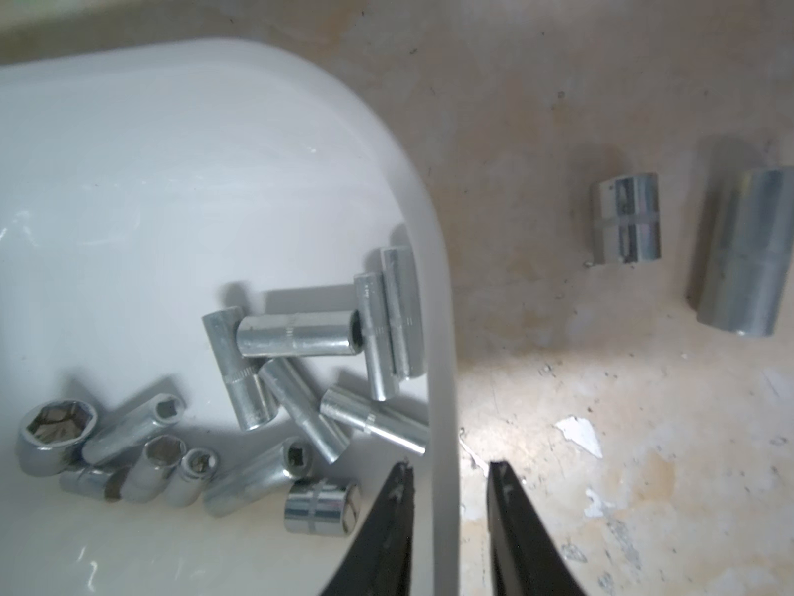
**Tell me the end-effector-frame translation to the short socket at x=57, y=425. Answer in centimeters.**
Using the gripper's own axes, the move from the fingertips to the short socket at x=57, y=425 is 17.7cm to the left, 3.2cm down and 4.7cm forward.

